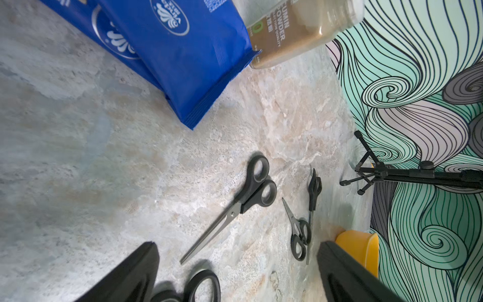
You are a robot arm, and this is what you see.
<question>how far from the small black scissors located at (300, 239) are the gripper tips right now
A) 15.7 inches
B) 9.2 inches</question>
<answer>B)</answer>
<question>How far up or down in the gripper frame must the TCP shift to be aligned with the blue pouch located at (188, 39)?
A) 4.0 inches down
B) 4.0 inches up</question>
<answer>B)</answer>
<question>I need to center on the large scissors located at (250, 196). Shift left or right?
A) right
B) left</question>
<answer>A)</answer>
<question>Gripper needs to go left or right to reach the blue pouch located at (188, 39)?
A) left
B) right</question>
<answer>A)</answer>
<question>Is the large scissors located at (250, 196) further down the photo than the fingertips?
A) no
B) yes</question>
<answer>A)</answer>
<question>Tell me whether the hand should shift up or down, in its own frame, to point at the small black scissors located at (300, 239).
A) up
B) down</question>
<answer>B)</answer>
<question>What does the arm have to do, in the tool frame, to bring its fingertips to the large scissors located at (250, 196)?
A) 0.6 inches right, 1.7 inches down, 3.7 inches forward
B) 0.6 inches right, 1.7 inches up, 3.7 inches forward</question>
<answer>A)</answer>
